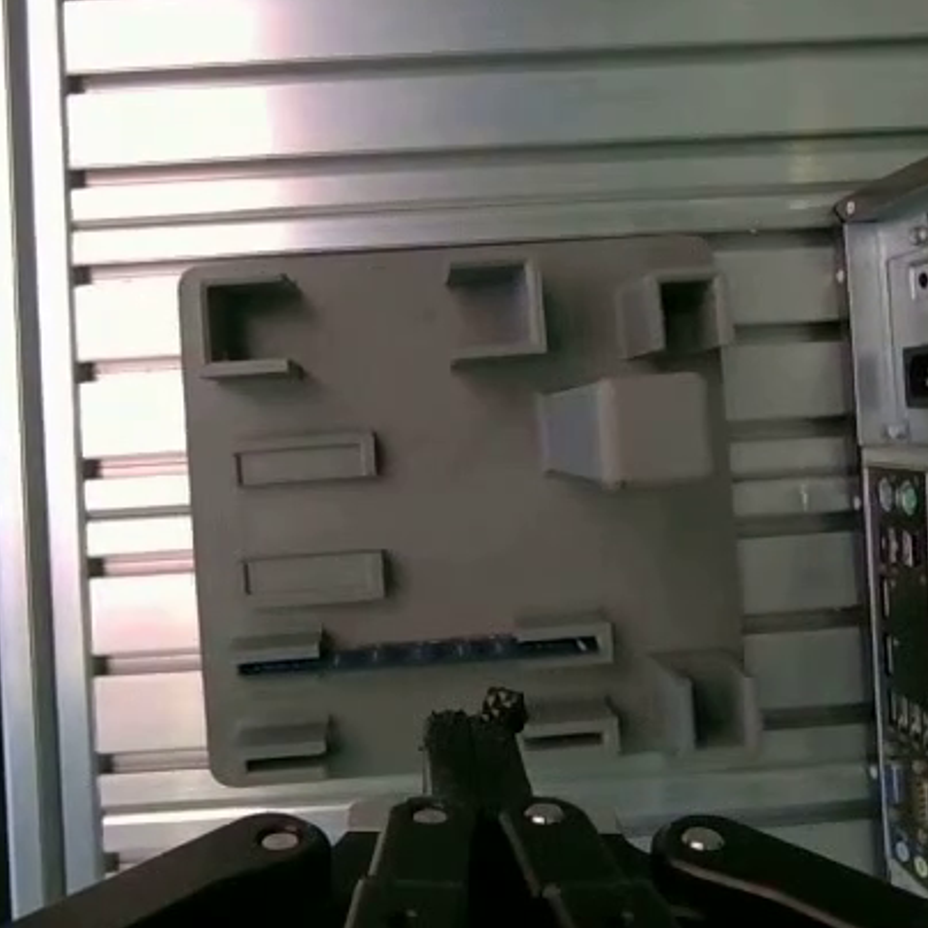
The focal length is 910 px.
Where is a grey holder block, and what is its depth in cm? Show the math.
Pixel: (621, 430)
Edge pixels: (620, 376), (630, 486)
Size in the image = √((630 - 620)² + (486 - 376)²) = 110 px
Physical size ≈ 2.8 cm
Depth = focal length · physical size / size in the image = 910 · 2.8 / 110 = 23.2 cm
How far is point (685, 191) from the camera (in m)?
0.378
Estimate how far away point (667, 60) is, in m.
0.380
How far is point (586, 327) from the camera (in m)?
0.369
